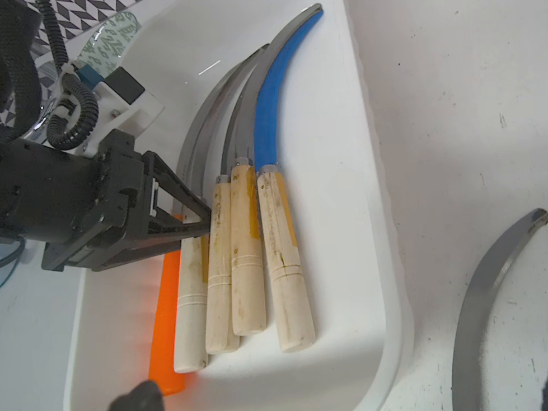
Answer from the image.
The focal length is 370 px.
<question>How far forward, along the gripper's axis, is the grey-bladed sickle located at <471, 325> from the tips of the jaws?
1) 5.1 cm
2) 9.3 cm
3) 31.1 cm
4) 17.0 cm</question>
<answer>2</answer>
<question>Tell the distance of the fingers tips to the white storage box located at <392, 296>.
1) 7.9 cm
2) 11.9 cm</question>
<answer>1</answer>
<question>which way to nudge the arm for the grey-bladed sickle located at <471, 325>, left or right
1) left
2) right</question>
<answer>2</answer>
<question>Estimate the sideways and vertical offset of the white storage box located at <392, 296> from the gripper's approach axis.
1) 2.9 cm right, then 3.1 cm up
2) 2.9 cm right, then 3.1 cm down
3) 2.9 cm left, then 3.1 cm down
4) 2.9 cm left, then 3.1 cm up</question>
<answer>2</answer>
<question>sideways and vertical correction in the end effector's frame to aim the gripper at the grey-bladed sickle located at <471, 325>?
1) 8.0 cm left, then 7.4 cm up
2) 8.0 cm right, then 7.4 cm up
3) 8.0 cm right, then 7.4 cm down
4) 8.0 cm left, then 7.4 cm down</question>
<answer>3</answer>
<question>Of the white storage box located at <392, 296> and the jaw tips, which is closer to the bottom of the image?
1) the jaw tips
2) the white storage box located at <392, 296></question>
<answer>1</answer>
